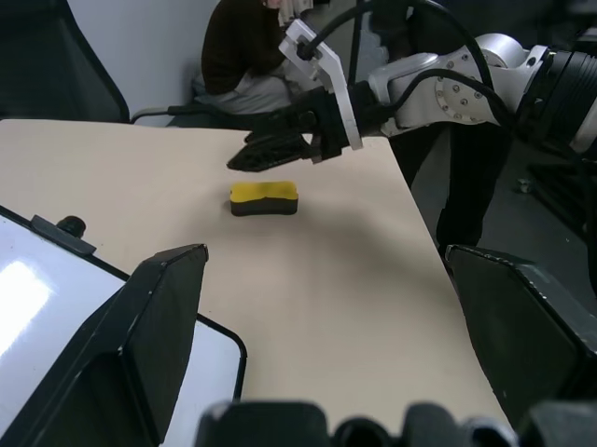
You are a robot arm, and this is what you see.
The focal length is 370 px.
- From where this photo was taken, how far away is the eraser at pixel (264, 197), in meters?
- 0.411 m.
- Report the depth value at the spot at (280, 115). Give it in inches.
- 13.3 in.
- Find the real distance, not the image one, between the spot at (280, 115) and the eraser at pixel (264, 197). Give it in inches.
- 4.1 in.
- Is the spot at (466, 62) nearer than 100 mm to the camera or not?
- No.
